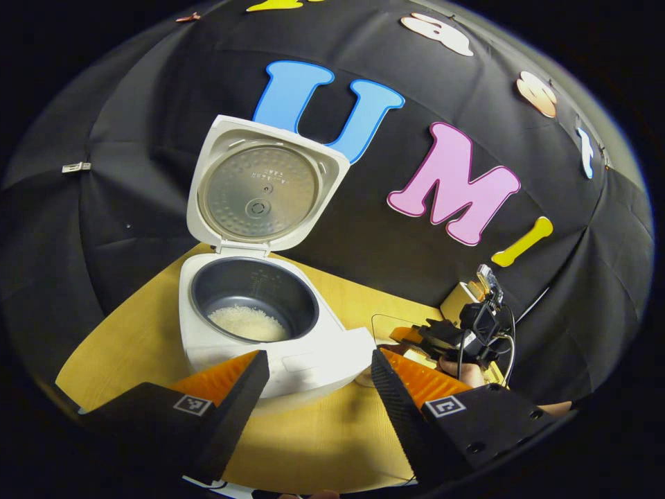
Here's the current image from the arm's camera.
Along the camera's viewing axis, pixel (424, 376) is 9.6 centimeters out.
Seen from the camera, pixel (359, 206) lies further off than the rice cooker located at (267, 326) by about 20.0 centimeters.
Relative to the camera, pixel (433, 194) sits at a depth of 53.1 centimeters.
In this image, the depth of pixel (244, 247) is roughly 38.8 centimeters.
